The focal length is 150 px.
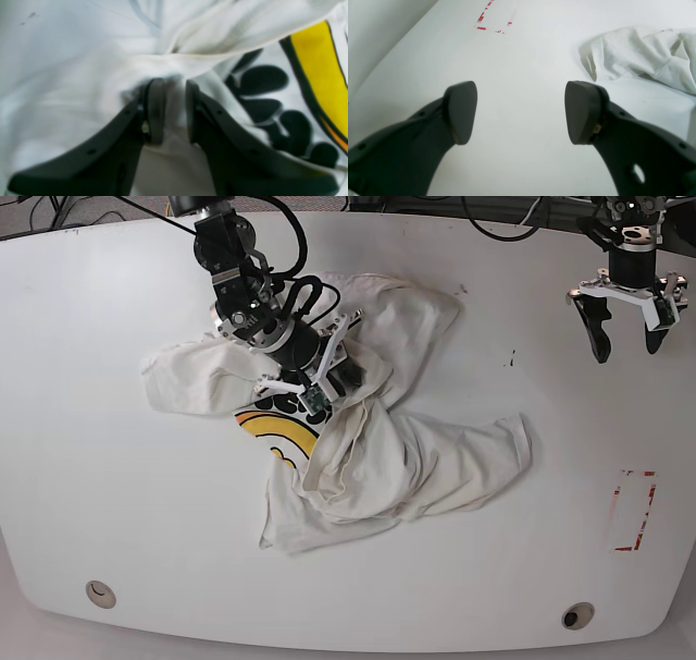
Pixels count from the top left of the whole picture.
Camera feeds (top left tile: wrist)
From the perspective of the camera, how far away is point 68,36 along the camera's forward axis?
187mm

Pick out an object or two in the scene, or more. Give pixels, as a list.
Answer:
- yellow graphic (312, 68)
- T-shirt (68, 68)

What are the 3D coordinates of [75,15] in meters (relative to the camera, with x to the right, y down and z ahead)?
(-0.127, -0.107, 0.191)

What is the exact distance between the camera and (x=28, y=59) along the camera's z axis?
0.183 m

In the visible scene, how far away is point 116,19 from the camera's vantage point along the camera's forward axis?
18.7cm

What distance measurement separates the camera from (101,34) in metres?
0.184

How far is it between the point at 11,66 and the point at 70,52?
8.0 centimetres

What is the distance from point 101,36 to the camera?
183 mm

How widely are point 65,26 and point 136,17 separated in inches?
3.65

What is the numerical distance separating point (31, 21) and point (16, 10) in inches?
1.25

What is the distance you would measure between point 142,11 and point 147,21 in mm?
15

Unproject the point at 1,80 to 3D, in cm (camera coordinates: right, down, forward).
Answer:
(-19.8, -1.9, 16.7)

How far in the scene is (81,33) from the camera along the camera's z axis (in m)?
0.187

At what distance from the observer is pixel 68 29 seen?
18.9 centimetres

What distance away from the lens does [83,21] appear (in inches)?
7.44
